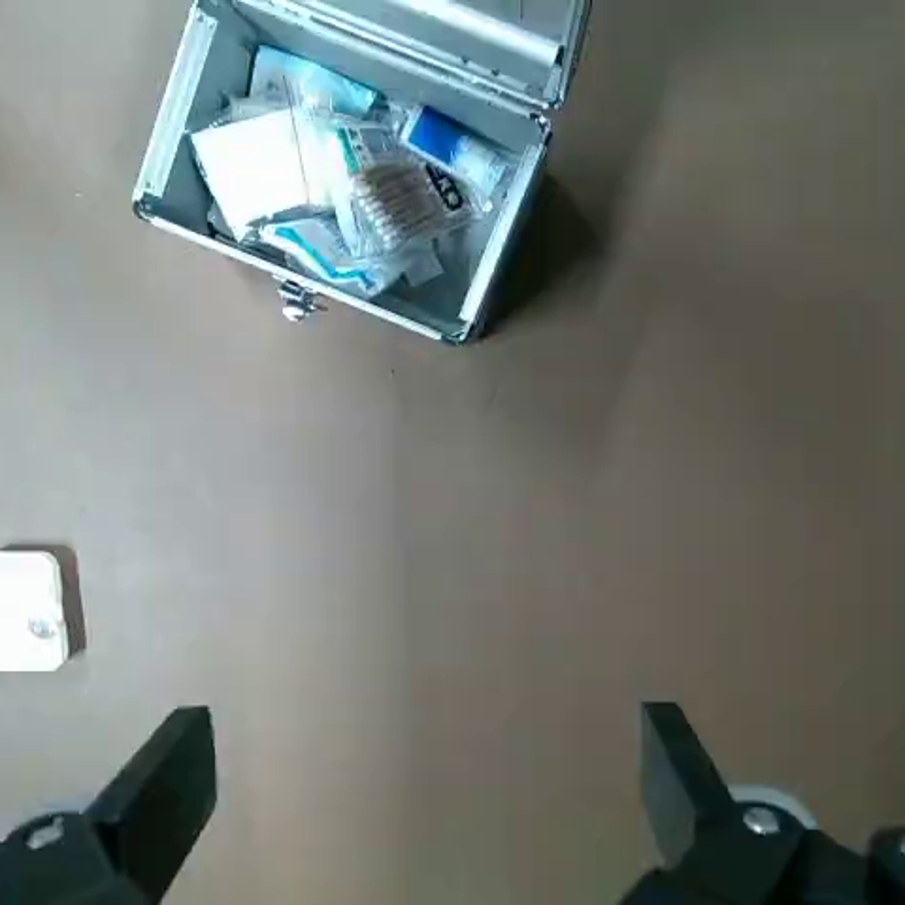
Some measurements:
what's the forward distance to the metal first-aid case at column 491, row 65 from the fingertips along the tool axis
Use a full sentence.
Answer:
To be level with the metal first-aid case at column 491, row 65, the gripper must still advance 13.2 inches.
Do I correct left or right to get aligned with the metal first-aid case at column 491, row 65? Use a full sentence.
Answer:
To line up with the metal first-aid case at column 491, row 65, the gripper must shift right.
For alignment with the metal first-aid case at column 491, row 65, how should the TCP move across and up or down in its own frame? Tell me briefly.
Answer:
Shift 0.7 inches to the right and 10.4 inches up.
